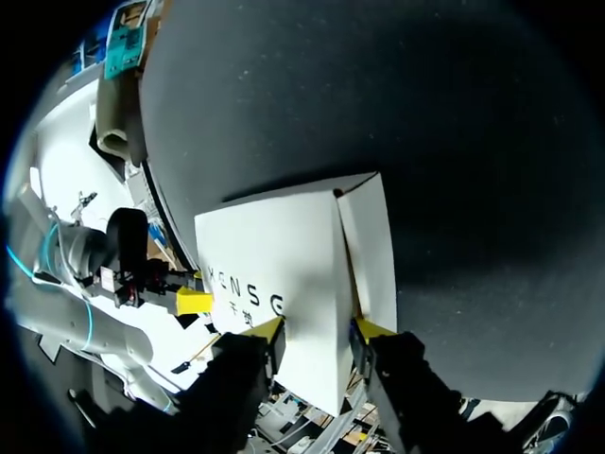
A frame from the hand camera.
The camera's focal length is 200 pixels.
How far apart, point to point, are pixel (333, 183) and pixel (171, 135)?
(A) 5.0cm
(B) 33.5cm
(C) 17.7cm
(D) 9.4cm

(B)

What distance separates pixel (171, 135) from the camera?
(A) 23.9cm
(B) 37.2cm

(A)

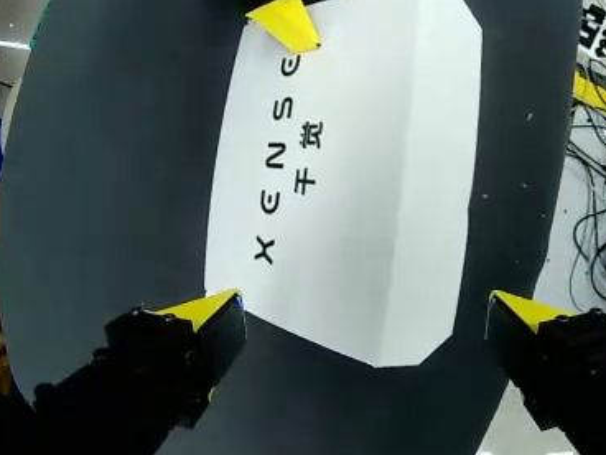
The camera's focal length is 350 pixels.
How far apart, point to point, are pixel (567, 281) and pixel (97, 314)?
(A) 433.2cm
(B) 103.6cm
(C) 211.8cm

(B)

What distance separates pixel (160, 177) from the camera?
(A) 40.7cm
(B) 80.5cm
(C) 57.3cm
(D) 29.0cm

(D)

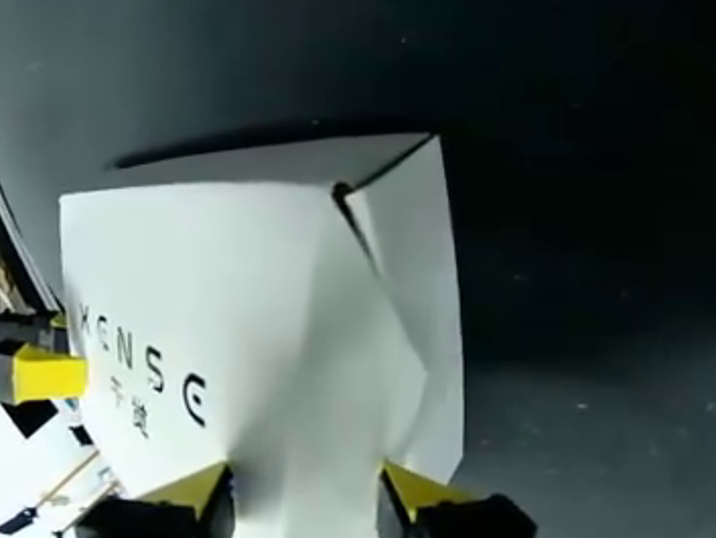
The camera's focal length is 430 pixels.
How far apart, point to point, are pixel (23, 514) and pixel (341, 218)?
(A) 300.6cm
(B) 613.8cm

(A)

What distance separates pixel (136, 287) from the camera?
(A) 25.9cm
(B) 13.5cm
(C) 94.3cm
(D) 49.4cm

(B)

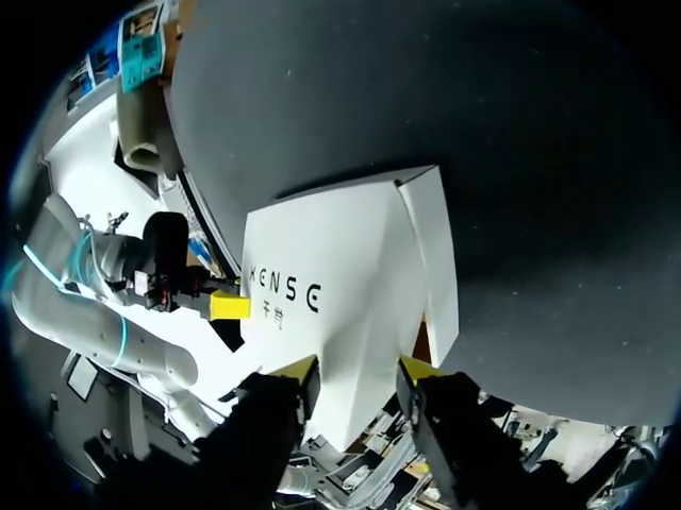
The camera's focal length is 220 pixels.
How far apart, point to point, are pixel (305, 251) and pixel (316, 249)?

1.1cm.

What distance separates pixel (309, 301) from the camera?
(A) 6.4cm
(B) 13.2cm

(B)

